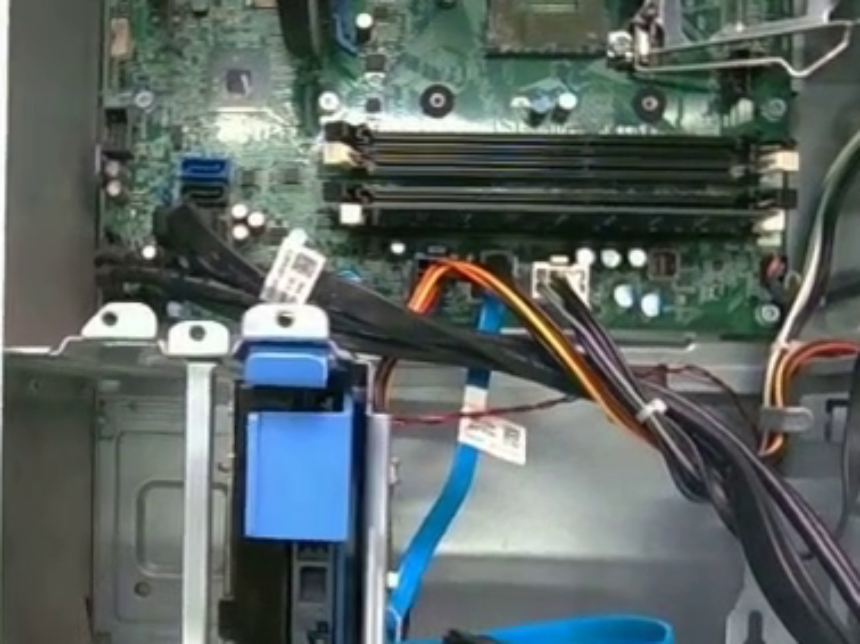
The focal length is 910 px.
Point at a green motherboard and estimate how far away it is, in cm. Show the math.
Position in the image: (442, 96)
Endpoints: (106, 97), (791, 109)
Apparent size = √((791 − 106)² + (109 − 97)²) = 685 px
Real size ≈ 24.4 cm
Depth = focal length × real size ÷ apparent size = 910 × 24.4 ÷ 685 = 32.4 cm
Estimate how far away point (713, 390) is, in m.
0.326
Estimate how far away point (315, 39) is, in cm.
28.8
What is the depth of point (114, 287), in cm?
31.9
